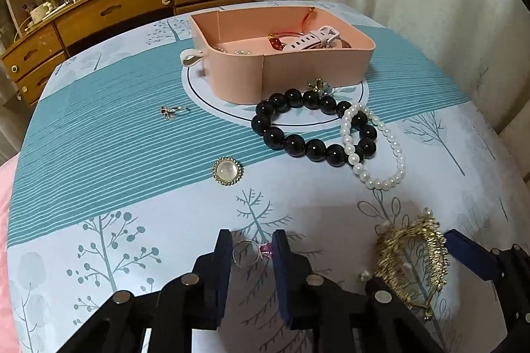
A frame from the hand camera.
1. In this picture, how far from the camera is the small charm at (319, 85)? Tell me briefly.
About 18.4 centimetres.
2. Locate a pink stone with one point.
(249, 252)
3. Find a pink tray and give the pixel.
(286, 68)
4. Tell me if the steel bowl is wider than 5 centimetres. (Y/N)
I can't answer that: there isn't a steel bowl in the photo.
